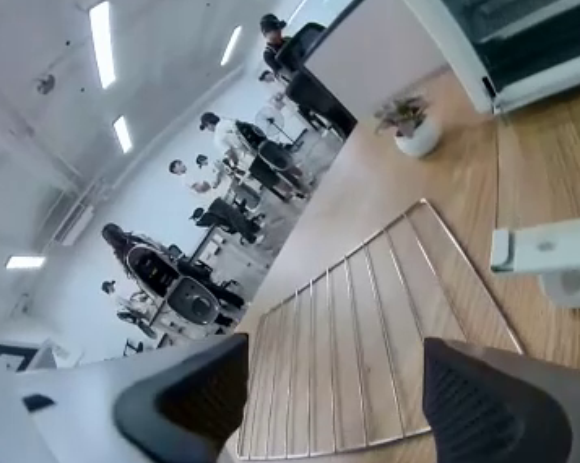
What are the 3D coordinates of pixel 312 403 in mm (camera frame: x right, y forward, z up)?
(16, 210, -166)

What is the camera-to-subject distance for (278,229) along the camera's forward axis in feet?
10.614

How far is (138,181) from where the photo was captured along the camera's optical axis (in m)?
4.658

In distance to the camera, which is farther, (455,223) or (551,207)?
(455,223)

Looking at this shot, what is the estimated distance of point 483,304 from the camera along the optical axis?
0.445ft

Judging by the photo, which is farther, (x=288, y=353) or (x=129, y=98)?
(x=129, y=98)

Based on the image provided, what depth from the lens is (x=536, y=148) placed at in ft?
0.488

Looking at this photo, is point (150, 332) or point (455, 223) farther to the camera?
point (150, 332)

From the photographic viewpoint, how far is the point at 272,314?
0.382 m

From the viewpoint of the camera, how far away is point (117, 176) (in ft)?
15.045

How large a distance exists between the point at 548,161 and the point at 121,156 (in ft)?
19.790

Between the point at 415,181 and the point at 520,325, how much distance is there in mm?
221

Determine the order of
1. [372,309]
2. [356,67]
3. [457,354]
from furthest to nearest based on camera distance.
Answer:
[356,67], [372,309], [457,354]

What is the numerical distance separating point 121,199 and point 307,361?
548.0 cm

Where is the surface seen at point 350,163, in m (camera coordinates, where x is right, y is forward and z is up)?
(0.129, 0.511, 0.150)

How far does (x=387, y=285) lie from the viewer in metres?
0.227

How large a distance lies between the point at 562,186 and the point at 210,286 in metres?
2.380

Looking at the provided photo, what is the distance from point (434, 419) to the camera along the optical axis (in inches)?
2.54

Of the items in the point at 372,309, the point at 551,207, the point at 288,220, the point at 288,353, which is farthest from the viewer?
the point at 288,220

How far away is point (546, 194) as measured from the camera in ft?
0.415

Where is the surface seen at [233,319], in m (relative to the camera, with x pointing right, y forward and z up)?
(-0.584, 2.425, -0.877)

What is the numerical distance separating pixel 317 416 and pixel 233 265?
142.93 inches

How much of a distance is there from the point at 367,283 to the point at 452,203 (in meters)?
0.123
